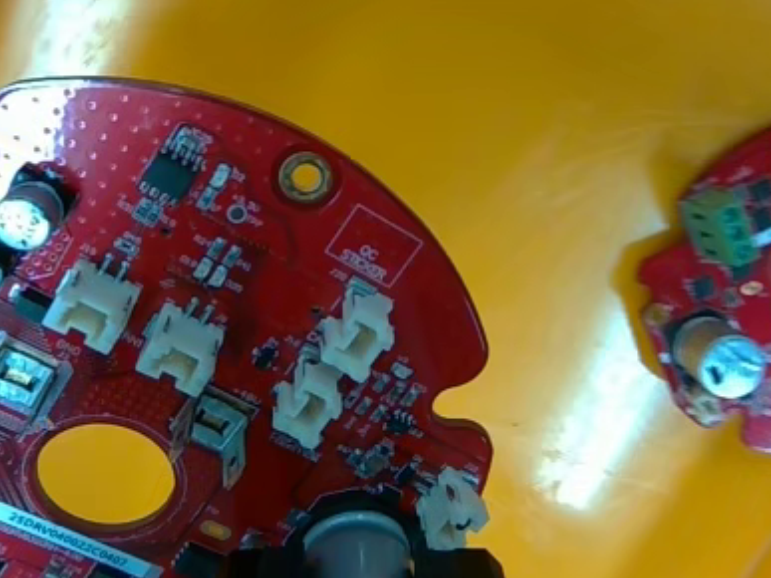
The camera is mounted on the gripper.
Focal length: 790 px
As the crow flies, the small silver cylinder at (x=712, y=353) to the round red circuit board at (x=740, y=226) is 3.1 centimeters.
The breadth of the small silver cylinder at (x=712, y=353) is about 1.5 centimeters.
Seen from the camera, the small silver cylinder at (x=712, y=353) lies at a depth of 18.6 centimeters.
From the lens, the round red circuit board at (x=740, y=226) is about 18.3 centimeters away.
